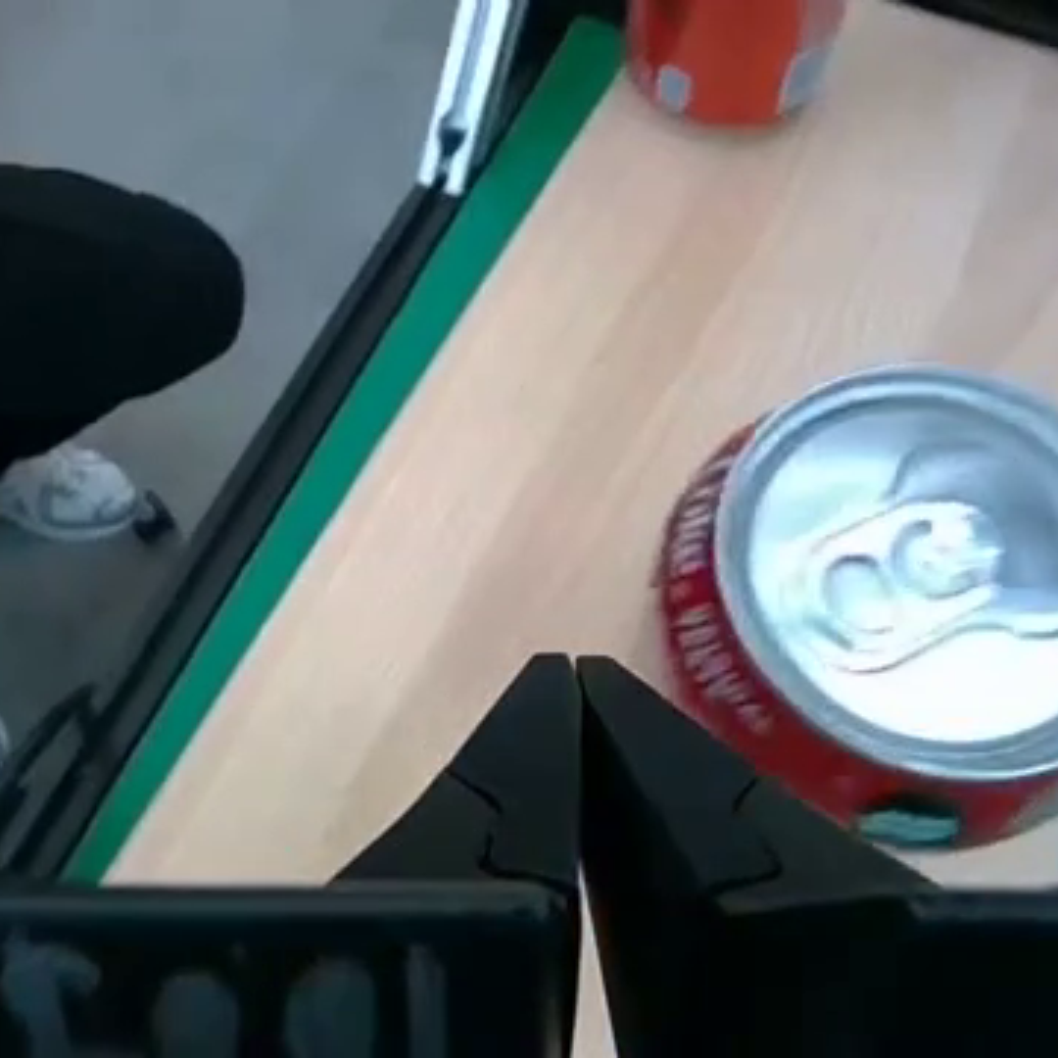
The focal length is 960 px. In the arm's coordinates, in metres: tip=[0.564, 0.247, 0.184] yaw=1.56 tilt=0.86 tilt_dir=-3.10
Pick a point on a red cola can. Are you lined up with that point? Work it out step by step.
Red cola can: pixel (921, 592)
Where the gripper would land if it went straight down: (561, 874)
Gap right in the picture ≈ 0.046 m
Gap up in the picture ≈ 0.017 m
Picture right, in the arm's axes = (cos(yaw), sin(yaw)) = (cos(1.56), sin(1.56)) = (0.011, 1.000)
Picture up, in the arm's axes = (-sin(yaw), cos(yaw)) = (-1.000, 0.011)
Move = gap right × picture right + gap up × picture up = 0.046 × (0.011, 1.000) + 0.017 × (-1.000, 0.011) = (-0.016, 0.046) m
Target = tip + move = (0.564, 0.247) + (-0.016, 0.046) = (0.548, 0.293) m
Distance to move = √((-0.016)² + 0.046²) = 0.049 m
Lined up (within 0.02 m)? 0.049 ≥ 0.02, so no
